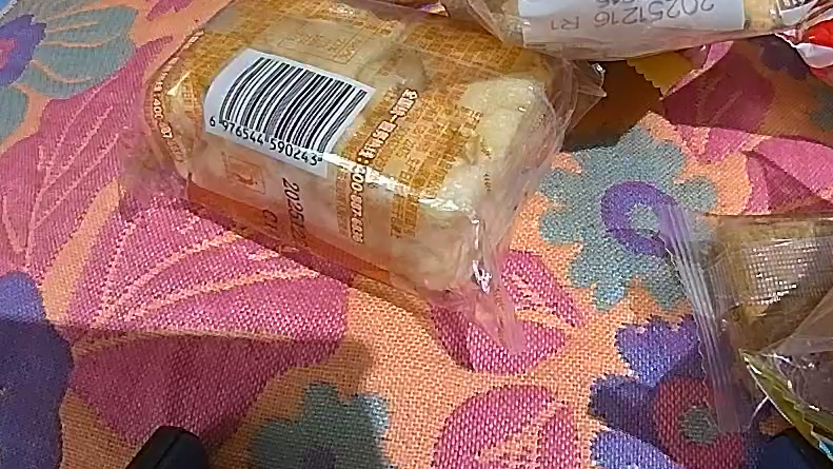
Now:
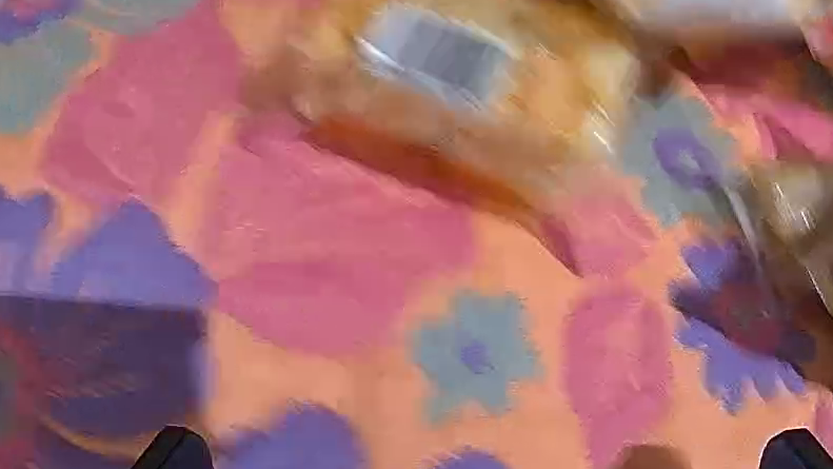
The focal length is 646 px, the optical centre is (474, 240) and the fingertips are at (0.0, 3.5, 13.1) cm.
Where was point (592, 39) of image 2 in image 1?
[482, 73]
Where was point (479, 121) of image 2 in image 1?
[321, 183]
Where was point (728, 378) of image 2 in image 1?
out of view
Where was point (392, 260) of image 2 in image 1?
[249, 346]
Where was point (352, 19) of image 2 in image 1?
[207, 72]
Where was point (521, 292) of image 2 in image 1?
[389, 390]
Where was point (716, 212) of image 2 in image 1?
[674, 285]
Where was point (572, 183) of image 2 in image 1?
[447, 253]
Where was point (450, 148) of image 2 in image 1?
[302, 214]
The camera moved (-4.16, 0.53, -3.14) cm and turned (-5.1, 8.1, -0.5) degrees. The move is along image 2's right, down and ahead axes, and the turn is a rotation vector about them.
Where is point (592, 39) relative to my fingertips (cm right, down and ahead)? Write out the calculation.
Match in image 1: (482, 73)
Lens distortion: small
Corrected for the turn = (482, 73) rotated by (5.1, -8.1, 0.5) degrees = (391, 8)
Parallax in x = 391 − 592 = -201 px
Pixels from centre = 391 − 474 = -83 px
Depth = (focal length × move right − pixels from centre × move ahead) / parallax = (646 × (-4.16) − (-83) × (-3.14)) / (-201) = (-2687.36 − 260.62) / (-201) = -2947.98 / (-201) = 14.7 cm
Right of the camera ≈ 2.8 cm
Down from the camera ≈ -4.8 cm
From the fingertips = (right, down, depth) − fingertips = (2.8, -4.8, 14.7) − (0.0, 3.5, 13.1) = (2.8, -8.3, 1.6) cm
Is that point where the fingertips would close? no
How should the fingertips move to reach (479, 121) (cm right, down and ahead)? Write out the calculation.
Match in image 1: (321, 183)
Lens distortion: small
Corrected for the turn = (321, 183) rotated by (5.1, -8.1, 0.5) degrees = (219, 119)
Parallax in x = 219 − 479 = -260 px
Pixels from centre = 219 − 474 = -255 px
Depth = (focal length × move right − pixels from centre × move ahead) / parallax = (646 × (-4.16) − (-255) × (-3.14)) / (-260) = (-2687.36 − 800.7) / (-260) = -3488.06 / (-260) = 13.4 cm
Right of the camera = (x − centre x) × depth / focal length = (479 − 474) × 13.4 / 646 = 0.1 cm
Down from the camera = (y − centre y) × depth / focal length = (121 − 240) × 13.4 / 646 = -2.5 cm
From the fingertips = (right, down, depth) − fingertips = (0.1, -2.5, 13.4) − (0.0, 3.5, 13.1) = (0.1, -6.0, 0.3) cm
Is that point where the fingertips would close? no
